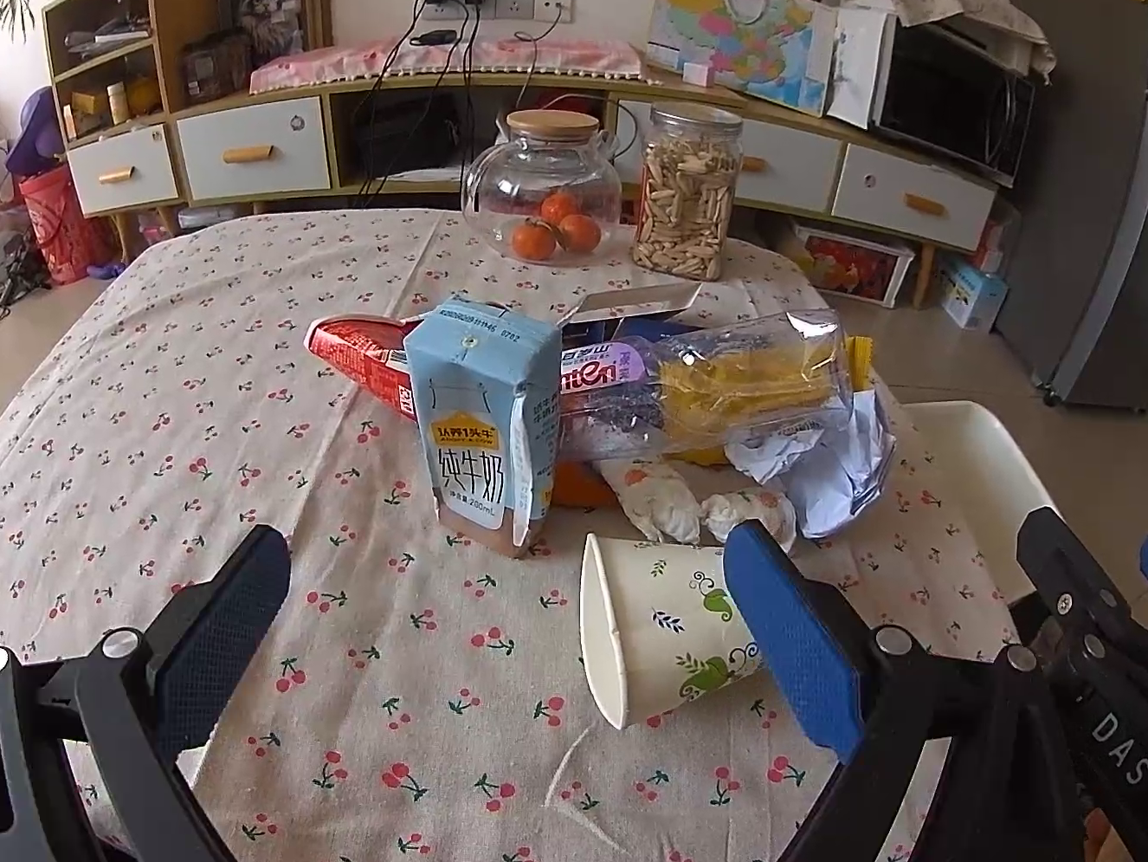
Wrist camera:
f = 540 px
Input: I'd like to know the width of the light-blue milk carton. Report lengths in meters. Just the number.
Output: 0.057
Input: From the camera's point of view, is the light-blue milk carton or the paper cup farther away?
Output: light-blue milk carton
